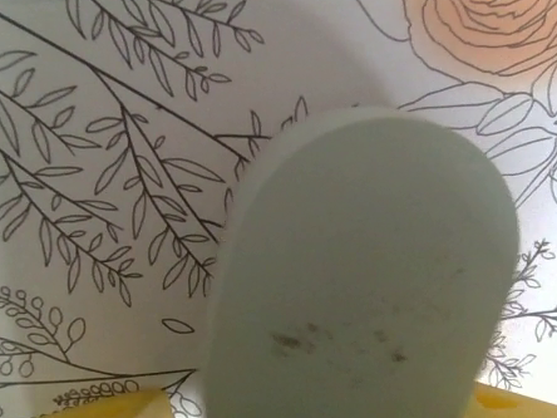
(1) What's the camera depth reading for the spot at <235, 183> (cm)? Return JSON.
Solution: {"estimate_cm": 8.2}
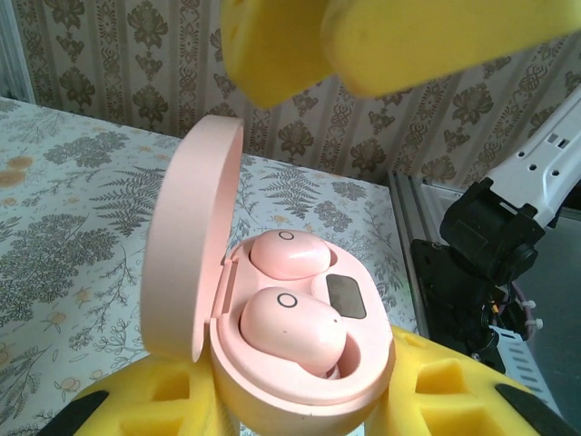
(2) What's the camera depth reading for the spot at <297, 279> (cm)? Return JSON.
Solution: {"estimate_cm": 8.7}
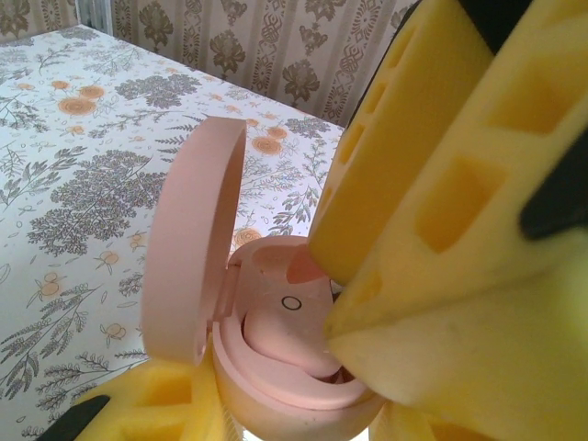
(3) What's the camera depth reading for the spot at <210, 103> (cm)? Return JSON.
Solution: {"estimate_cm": 52.8}
